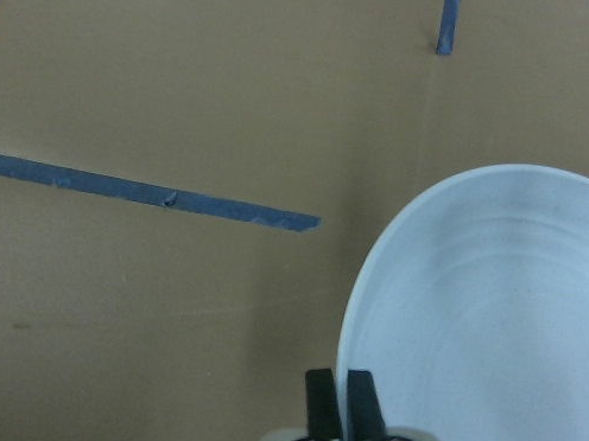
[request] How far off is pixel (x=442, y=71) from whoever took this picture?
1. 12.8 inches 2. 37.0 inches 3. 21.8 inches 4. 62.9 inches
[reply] 1. 12.8 inches
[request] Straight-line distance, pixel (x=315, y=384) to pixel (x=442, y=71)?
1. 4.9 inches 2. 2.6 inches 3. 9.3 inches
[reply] 3. 9.3 inches
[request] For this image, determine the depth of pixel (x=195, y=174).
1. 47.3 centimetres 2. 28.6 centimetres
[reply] 2. 28.6 centimetres
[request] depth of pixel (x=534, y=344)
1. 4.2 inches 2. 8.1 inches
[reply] 2. 8.1 inches
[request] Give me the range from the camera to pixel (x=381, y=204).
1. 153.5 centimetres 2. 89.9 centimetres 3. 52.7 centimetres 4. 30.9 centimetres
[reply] 4. 30.9 centimetres
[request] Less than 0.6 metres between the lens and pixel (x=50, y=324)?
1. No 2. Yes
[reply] 2. Yes
